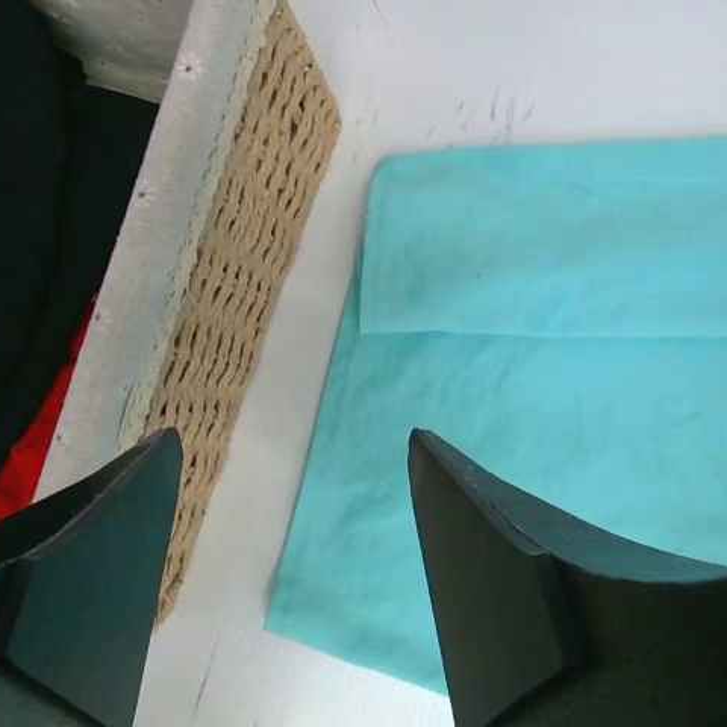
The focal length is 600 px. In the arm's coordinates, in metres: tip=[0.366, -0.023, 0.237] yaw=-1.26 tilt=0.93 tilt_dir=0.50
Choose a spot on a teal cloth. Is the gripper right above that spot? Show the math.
Teal cloth: at (562, 309)
Going straight down, the gripper lands at: (385, 407)
Offset right in the picture ≈ 0.104 m
Offset up in the picture ≈ 0.058 m
Picture right, in the arm's axes = (cos(yaw), sin(yaw)) = (cos(-1.26), sin(-1.26)) = (0.306, -0.952)
Picture up, in the arm's axes = (-sin(yaw), cos(yaw)) = (0.952, 0.306)
Move = offset right × picture right + offset up × picture up = 0.104 × (0.306, -0.952) + 0.058 × (0.952, 0.306) = (0.087, -0.081) m
New position = tip + move = (0.366, -0.023) + (0.087, -0.081) = (0.453, -0.104) m
Distance to move = √(0.087² + (-0.081)²) = 0.119 m
Lined up (within 0.02 m)? 0.119 ≥ 0.02, so no
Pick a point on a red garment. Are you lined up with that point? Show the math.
Red garment: at (11, 492)
Going straight down, the gripper lands at: (385, 407)
Offset right in the picture ≈ -0.197 m
Offset up in the picture ≈ -0.045 m
Picture right, in the arm's axes = (cos(yaw), sin(yaw)) = (cos(-1.26), sin(-1.26)) = (0.306, -0.952)
Picture up, in the arm's axes = (-sin(yaw), cos(yaw)) = (0.952, 0.306)
Move = offset right × picture right + offset up × picture up = -0.197 × (0.306, -0.952) + (-0.045) × (0.952, 0.306) = (-0.103, 0.174) m
New position = tip + move = (0.366, -0.023) + (-0.103, 0.174) = (0.263, 0.151) m
Distance to move = √((-0.103)² + 0.174²) = 0.202 m
Lined up (within 0.02 m)? 0.202 ≥ 0.02, so no
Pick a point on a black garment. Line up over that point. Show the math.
Black garment: at (28, 152)
Going straight down, the gripper lands at: (385, 407)
Offset right in the picture ≈ -0.196 m
Offset up in the picture ≈ 0.149 m
Picture right, in the arm's axes = (cos(yaw), sin(yaw)) = (cos(-1.26), sin(-1.26)) = (0.306, -0.952)
Picture up, in the arm's axes = (-sin(yaw), cos(yaw)) = (0.952, 0.306)
Move = offset right × picture right + offset up × picture up = -0.196 × (0.306, -0.952) + 0.149 × (0.952, 0.306) = (0.082, 0.232) m
New position = tip + move = (0.366, -0.023) + (0.082, 0.232) = (0.448, 0.209) m
Distance to move = √(0.082² + 0.232²) = 0.246 m
Lined up before moving (within 0.02 m)? 0.246 ≥ 0.02, so no
